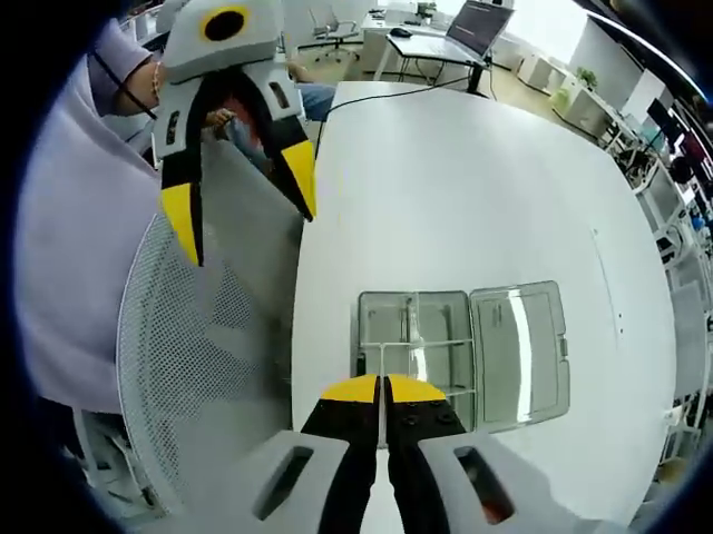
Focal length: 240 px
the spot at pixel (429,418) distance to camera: 3in.
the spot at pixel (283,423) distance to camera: 9in.
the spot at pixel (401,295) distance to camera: 10in.
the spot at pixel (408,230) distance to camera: 13in.
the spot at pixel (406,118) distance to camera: 17in.
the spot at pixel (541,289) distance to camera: 9in.
